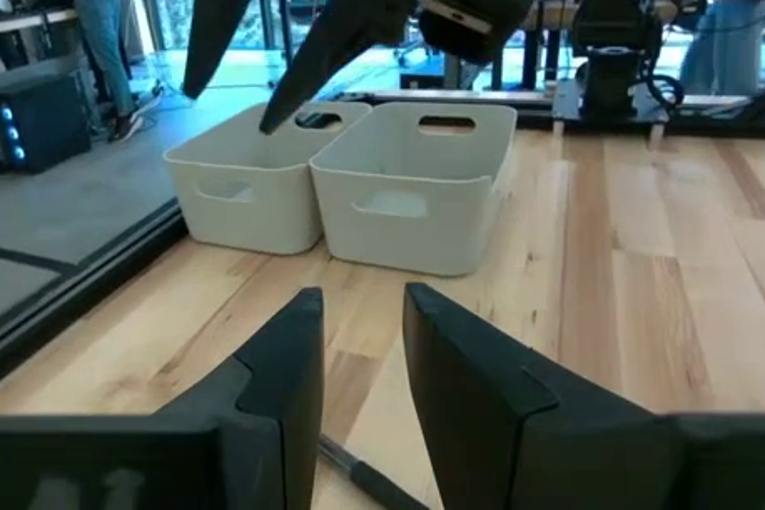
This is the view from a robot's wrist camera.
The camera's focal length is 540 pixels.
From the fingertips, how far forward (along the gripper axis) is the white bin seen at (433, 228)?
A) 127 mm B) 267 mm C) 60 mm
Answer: B
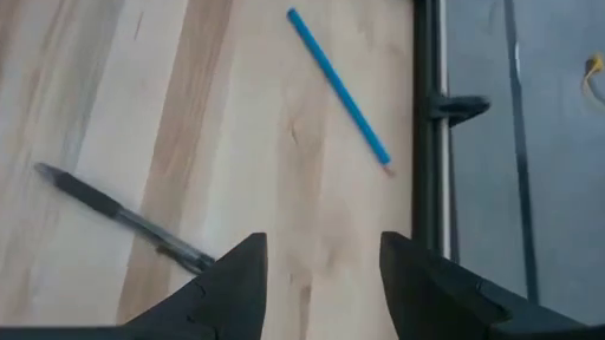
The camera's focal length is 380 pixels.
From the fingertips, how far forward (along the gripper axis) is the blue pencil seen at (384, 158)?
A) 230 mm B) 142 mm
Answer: A
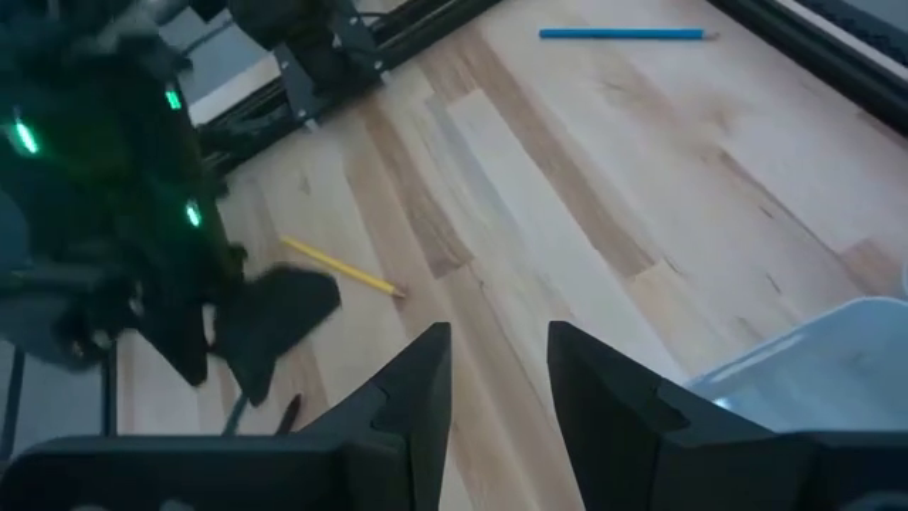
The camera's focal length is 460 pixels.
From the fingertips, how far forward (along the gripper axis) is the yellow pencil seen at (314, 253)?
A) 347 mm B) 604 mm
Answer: A
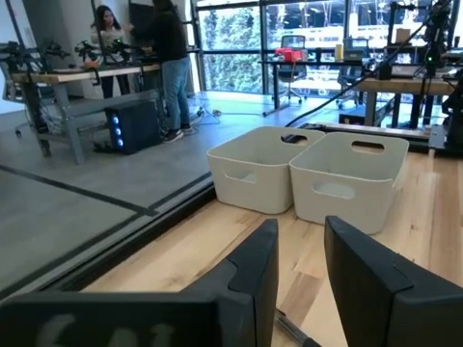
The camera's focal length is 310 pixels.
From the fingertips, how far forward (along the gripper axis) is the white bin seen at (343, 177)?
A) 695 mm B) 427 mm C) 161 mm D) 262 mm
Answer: D
